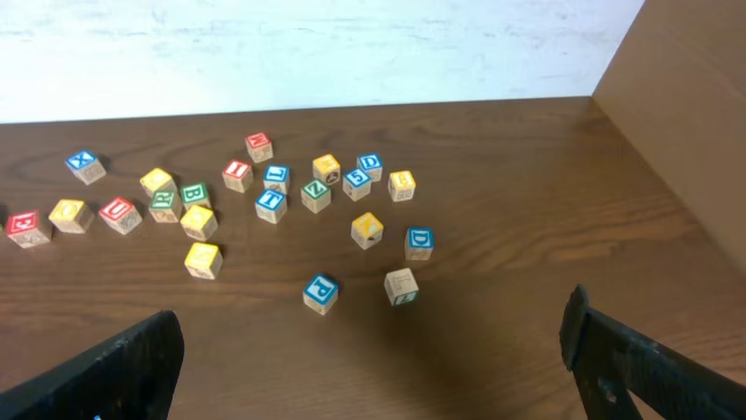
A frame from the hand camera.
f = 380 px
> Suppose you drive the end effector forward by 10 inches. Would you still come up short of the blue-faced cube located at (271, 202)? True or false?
true
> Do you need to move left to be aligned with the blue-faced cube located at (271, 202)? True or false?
true
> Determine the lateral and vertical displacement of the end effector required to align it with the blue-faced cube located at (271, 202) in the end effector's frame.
5.1 inches to the left, then 5.0 inches down
